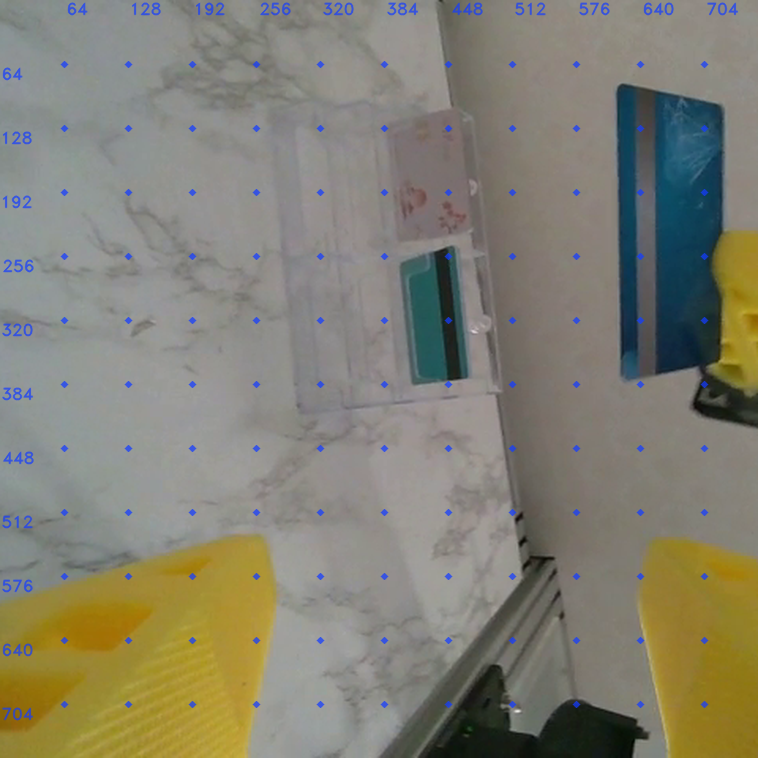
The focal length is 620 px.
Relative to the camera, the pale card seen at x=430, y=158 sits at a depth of 423 millimeters.
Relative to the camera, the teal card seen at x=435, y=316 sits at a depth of 405 millimeters.
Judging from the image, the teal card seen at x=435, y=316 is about 83 millimeters long.
